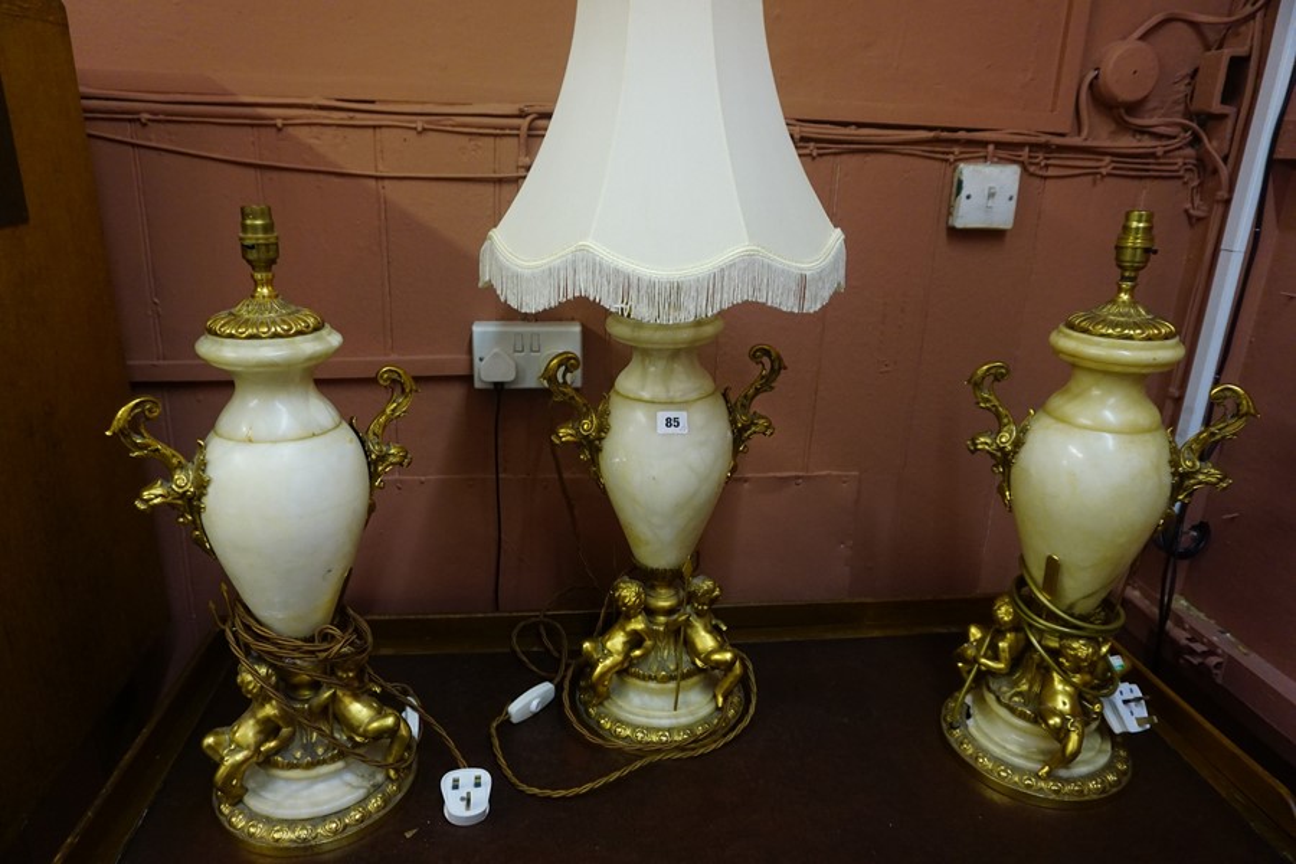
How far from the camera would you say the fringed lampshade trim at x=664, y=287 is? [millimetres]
1043
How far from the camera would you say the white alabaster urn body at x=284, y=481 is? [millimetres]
1074
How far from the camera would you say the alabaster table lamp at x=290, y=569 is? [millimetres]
1108
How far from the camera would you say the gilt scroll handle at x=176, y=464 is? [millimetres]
1088
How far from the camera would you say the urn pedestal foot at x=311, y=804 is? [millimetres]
1187
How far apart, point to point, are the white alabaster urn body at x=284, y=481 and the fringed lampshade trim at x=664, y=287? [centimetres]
41.6
